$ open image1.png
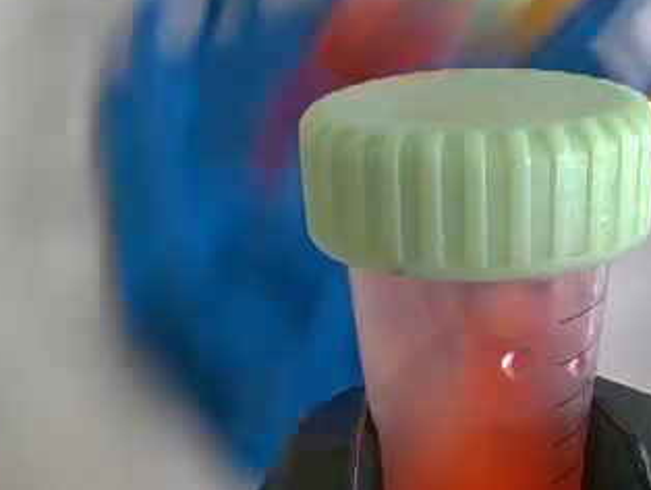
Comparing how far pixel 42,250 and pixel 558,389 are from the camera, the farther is pixel 42,250.
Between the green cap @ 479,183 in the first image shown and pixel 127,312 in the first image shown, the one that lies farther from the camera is pixel 127,312 in the first image shown.
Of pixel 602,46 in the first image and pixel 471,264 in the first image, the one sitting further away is pixel 602,46 in the first image.
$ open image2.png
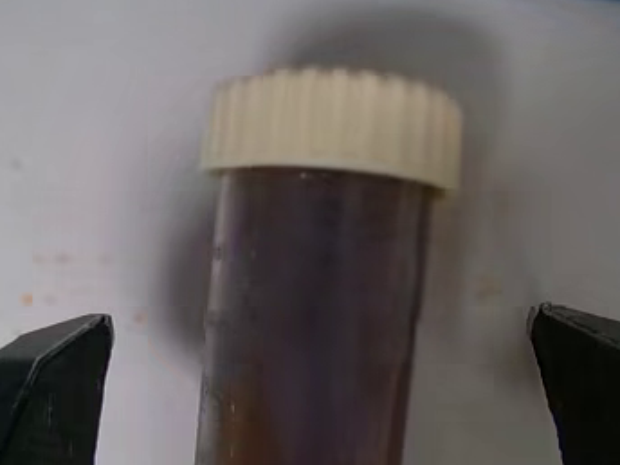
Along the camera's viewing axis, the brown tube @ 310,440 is 88 mm out.
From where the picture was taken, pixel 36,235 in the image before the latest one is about 210 mm away.
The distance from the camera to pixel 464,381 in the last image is 107 mm.
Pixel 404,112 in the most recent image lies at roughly 88 mm from the camera.
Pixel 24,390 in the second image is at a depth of 69 mm.
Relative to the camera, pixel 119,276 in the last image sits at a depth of 119 mm.
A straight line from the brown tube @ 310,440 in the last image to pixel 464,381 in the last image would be 30 mm long.
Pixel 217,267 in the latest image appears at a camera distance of 97 mm.
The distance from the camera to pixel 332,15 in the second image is 116 mm.
